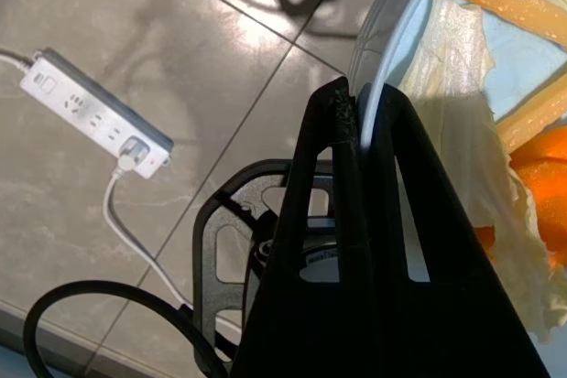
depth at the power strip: 77.2 cm
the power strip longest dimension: 21.4 cm
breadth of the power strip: 6.3 cm
